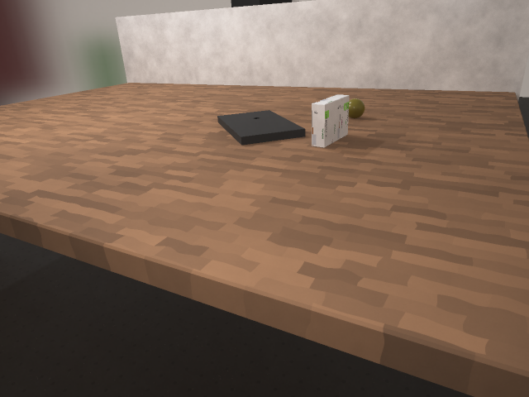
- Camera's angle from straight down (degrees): 66 degrees
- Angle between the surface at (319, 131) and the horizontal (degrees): 90 degrees
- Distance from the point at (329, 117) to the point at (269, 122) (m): 0.15 m
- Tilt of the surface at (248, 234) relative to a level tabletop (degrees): 0 degrees
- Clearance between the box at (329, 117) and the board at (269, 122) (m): 0.04 m
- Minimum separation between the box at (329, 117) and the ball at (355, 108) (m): 0.11 m
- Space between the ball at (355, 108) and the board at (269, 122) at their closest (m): 0.12 m
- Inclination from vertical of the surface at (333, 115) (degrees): 0 degrees
